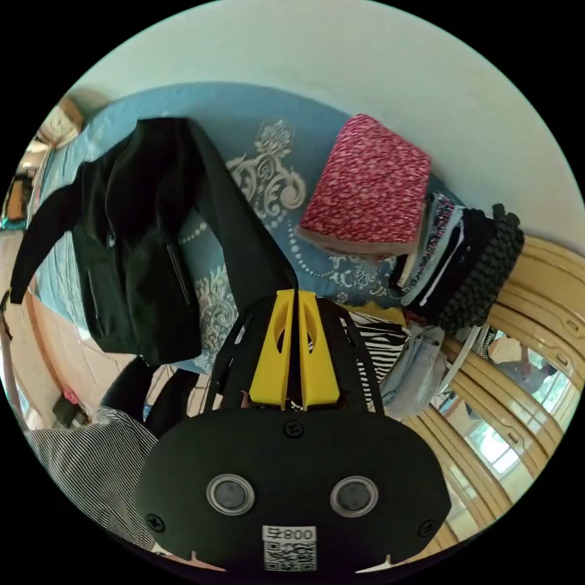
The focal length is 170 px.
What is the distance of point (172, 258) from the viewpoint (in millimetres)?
367

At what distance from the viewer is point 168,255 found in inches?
14.17
